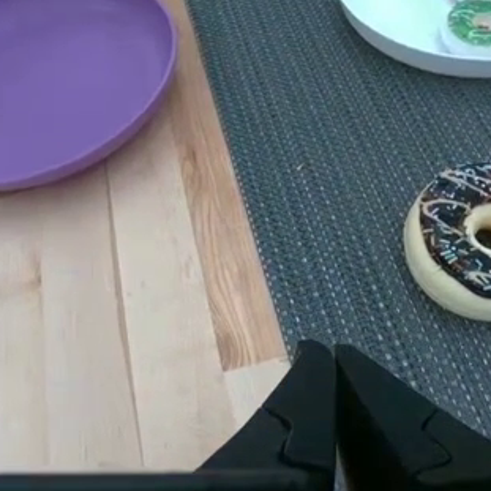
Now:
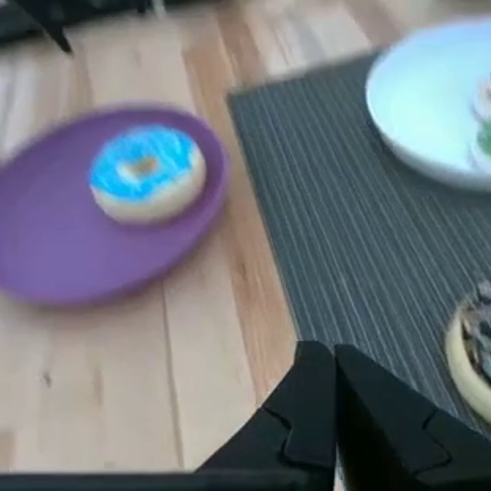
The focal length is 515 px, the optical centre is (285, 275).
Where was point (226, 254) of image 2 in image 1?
[175, 140]
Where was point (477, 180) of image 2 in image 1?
[444, 64]
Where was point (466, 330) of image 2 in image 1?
[425, 218]
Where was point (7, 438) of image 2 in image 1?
out of view
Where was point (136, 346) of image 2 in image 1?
[77, 235]
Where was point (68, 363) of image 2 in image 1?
[3, 253]
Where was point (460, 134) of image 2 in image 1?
[429, 14]
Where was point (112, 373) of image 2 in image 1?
[52, 262]
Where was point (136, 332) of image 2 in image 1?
[77, 220]
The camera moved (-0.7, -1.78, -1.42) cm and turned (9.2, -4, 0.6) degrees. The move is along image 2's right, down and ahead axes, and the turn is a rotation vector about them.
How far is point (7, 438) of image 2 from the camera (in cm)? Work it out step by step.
Same point in image 1: out of view, so can't triangulate
Depth by eye ≈ 28.9 cm
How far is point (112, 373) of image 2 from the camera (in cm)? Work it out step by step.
Same point in image 1: (52, 262)
Lens distortion: small
Without the rotation = (52, 262) rotated by (-9.2, 4, -0.6) degrees = (93, 347)
Disparity in y = 347 - 373 = -26 px
Pixels from centre = 347 - 275 = 72 px
Depth = (focal length · move down - pixels from centre · move ahead) / disparity = (515 · (-1.78) - 72 · (-1.42)) / (-26) = (-916.7 - (-102.24)) / (-26) = -814.46 / (-26) = 31.3 cm
